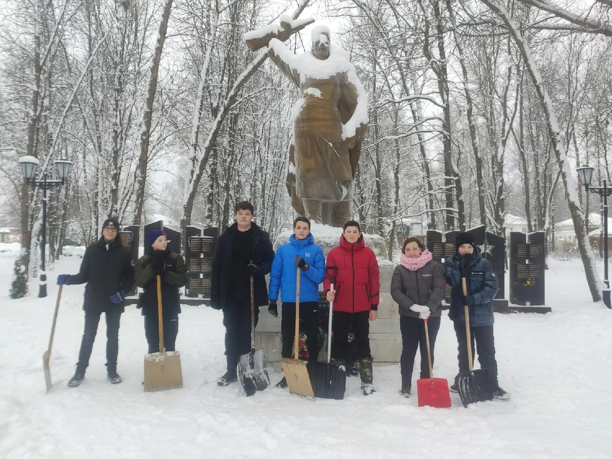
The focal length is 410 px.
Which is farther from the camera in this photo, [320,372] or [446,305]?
[446,305]

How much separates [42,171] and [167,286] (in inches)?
312

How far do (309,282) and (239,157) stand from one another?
1330cm

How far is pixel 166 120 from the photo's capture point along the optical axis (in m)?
14.9

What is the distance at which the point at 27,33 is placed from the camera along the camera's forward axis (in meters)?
10.1

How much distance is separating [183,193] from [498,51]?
1269 centimetres

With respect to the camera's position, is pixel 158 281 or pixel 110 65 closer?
pixel 158 281

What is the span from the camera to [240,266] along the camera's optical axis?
3.93 meters

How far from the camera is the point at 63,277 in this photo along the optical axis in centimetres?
388

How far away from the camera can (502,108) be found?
51.9 feet

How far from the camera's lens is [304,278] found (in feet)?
12.7

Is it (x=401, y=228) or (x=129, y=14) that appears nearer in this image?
(x=129, y=14)

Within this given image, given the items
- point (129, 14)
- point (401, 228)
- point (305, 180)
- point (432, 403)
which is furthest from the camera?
point (401, 228)

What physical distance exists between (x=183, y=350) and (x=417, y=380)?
3.08m

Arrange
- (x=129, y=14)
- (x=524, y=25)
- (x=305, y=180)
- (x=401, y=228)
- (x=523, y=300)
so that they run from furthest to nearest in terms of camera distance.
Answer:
(x=401, y=228)
(x=129, y=14)
(x=523, y=300)
(x=524, y=25)
(x=305, y=180)

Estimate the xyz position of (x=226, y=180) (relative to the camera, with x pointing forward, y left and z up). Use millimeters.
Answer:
(15418, 2975, 1832)

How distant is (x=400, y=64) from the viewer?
43.3 feet

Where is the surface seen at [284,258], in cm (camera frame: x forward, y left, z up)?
(391, 20, -28)

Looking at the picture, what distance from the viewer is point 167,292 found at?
4115mm

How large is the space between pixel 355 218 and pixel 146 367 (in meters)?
15.4

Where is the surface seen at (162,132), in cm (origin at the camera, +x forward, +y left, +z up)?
(1496, 521, 352)

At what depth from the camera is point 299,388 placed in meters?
3.62

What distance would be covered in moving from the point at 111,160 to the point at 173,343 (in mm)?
10984
